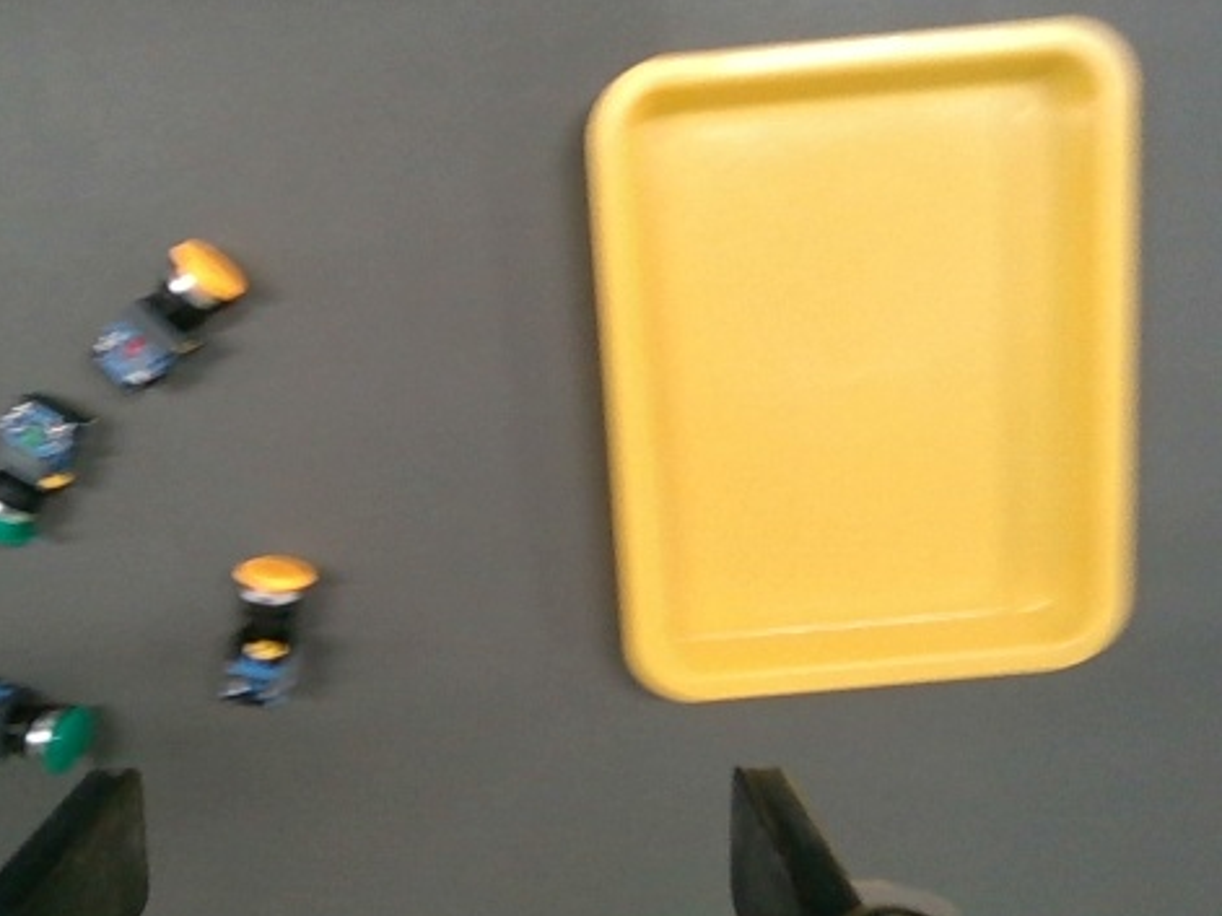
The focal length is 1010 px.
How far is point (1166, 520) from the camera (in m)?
0.547
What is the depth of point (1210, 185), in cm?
51.5
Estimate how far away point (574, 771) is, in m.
0.584
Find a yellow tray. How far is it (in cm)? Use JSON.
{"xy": [867, 240], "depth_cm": 52.4}
